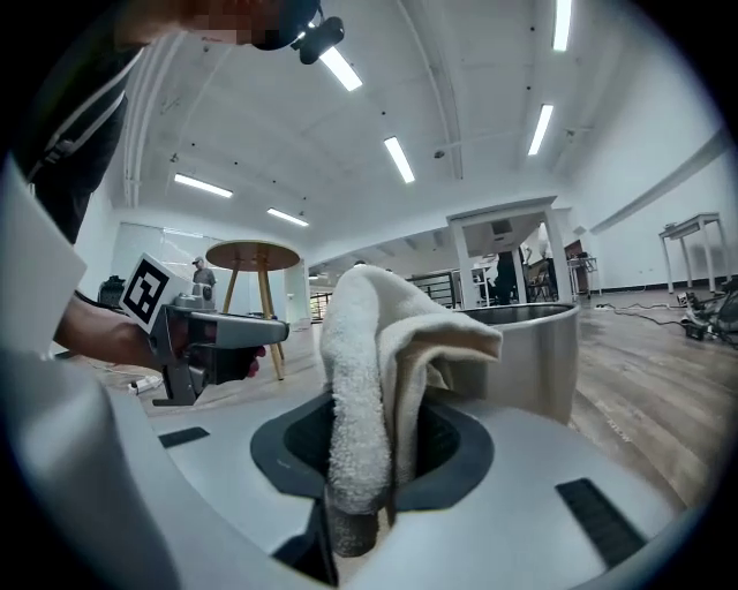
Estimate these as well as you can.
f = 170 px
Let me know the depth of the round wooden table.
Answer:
About 0.92 meters.
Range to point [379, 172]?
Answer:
Estimated at 3.79 meters.
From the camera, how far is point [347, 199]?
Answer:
Close to 4.83 meters.
